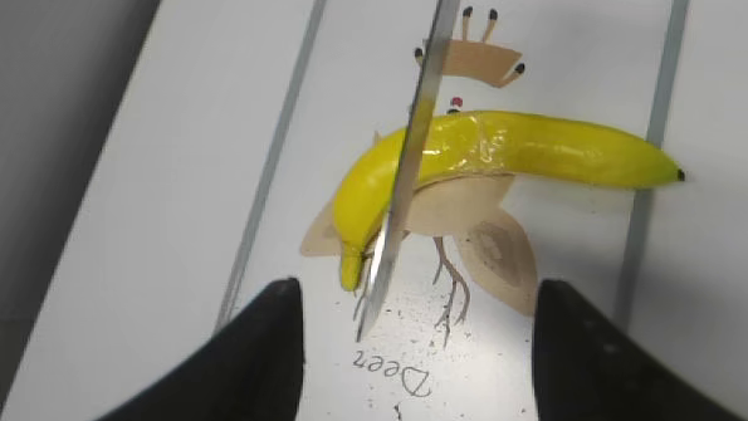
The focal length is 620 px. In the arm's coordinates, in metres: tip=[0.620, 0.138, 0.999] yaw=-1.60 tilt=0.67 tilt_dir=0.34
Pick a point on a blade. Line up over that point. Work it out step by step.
Blade: pixel (384, 268)
Where the gripper would land: (524, 328)
Offset right in the image ≈ -0.075 m
Offset up in the image ≈ 0.031 m
Image right, in the arm's axes = (cos(yaw), sin(yaw)) = (cos(-1.60), sin(-1.60)) = (-0.029, -1.000)
Image up, in the arm's axes = (-sin(yaw), cos(yaw)) = (1.000, -0.029)
Move = offset right × image right + offset up × image up = -0.075 × (-0.029, -1.000) + 0.031 × (1.000, -0.029) = (0.033, 0.074) m
New position = tip + move = (0.620, 0.138) + (0.033, 0.074) = (0.653, 0.212) m
Distance to move = √(0.033² + 0.074²) = 0.081 m
Already lined up (within 0.02 m)? 0.081 ≥ 0.02, so no
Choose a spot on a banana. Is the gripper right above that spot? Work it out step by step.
Banana: pixel (468, 142)
Where the gripper would land: (524, 328)
Offset right in the image ≈ -0.022 m
Offset up in the image ≈ 0.092 m
Image right, in the arm's axes = (cos(yaw), sin(yaw)) = (cos(-1.60), sin(-1.60)) = (-0.029, -1.000)
Image up, in the arm's axes = (-sin(yaw), cos(yaw)) = (1.000, -0.029)
Move = offset right × image right + offset up × image up = -0.022 × (-0.029, -1.000) + 0.092 × (1.000, -0.029) = (0.093, 0.019) m
New position = tip + move = (0.620, 0.138) + (0.093, 0.019) = (0.713, 0.157) m
Distance to move = √(0.093² + 0.019²) = 0.095 m
Lined up (within 0.02 m)? 0.095 ≥ 0.02, so no
